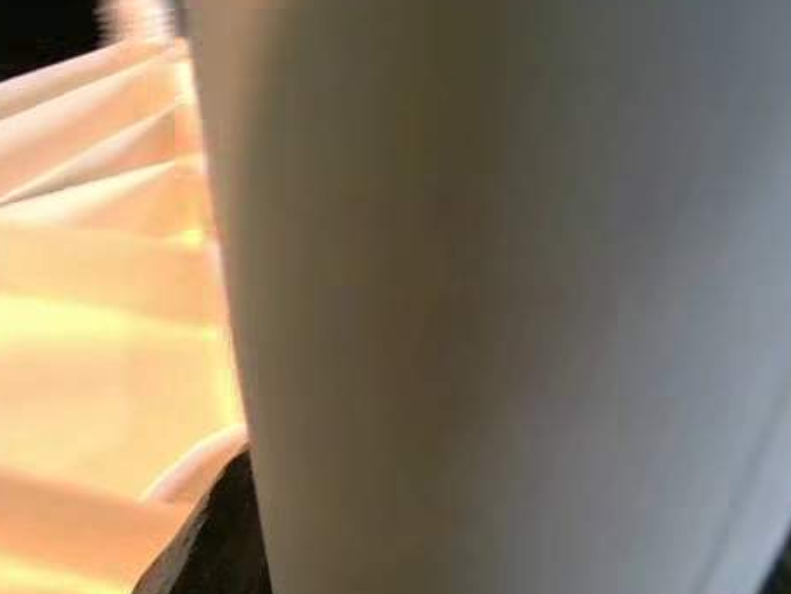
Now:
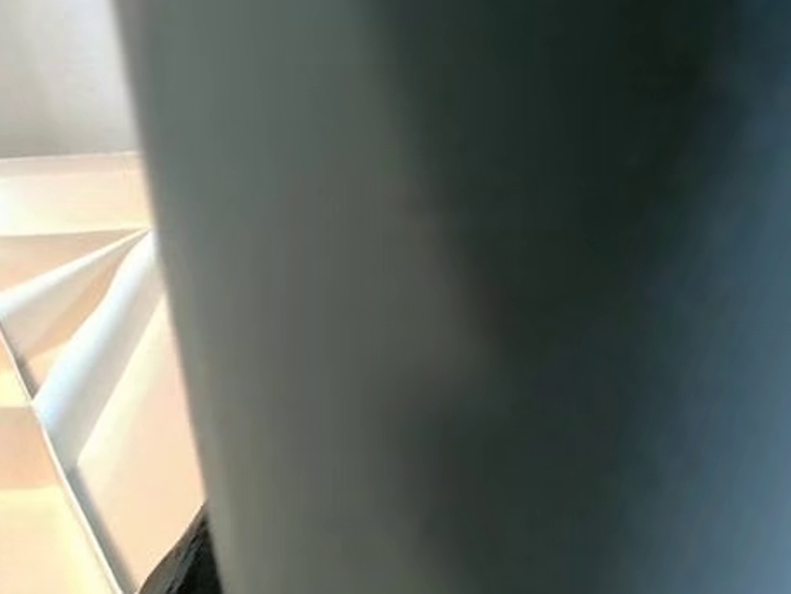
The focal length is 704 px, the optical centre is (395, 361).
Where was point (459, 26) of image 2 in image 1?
out of view
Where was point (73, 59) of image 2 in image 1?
out of view
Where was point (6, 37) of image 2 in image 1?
out of view
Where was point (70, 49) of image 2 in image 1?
out of view
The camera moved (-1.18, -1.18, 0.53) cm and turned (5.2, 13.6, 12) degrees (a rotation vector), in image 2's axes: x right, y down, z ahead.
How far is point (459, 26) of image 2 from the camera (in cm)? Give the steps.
Same point in image 1: out of view, so can't triangulate
Depth ≈ 4.1 cm
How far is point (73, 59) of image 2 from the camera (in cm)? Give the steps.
Same point in image 1: out of view, so can't triangulate
Depth ≈ 44.1 cm
